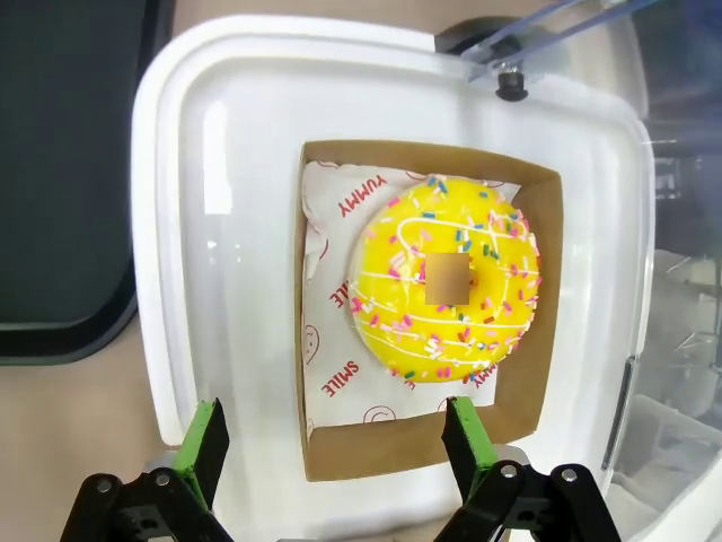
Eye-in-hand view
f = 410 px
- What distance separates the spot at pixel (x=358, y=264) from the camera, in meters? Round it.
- 0.17 m.
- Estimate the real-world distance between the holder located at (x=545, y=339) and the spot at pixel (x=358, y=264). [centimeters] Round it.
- 11 cm.
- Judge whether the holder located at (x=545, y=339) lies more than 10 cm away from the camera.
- Yes.
